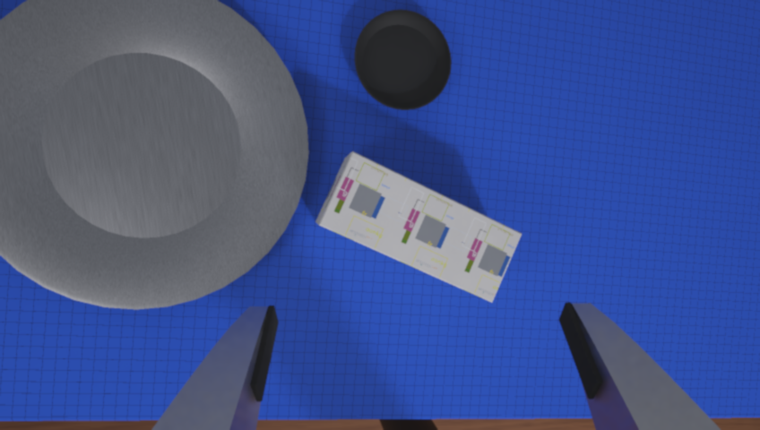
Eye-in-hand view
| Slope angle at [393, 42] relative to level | 0 deg |
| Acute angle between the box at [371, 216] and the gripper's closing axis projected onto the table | 25 deg |
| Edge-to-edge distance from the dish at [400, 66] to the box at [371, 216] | 1.9in |
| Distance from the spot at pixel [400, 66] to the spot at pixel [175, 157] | 7.1in |
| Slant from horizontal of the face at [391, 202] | 0 deg |
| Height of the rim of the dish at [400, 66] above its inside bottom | 0.4in |
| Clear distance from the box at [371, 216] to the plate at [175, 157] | 0.7in |
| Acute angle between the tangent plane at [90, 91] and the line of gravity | 90 deg |
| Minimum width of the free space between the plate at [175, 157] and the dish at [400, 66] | 1.8in |
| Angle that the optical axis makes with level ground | 79 deg |
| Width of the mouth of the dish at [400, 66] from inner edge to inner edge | 2.9in |
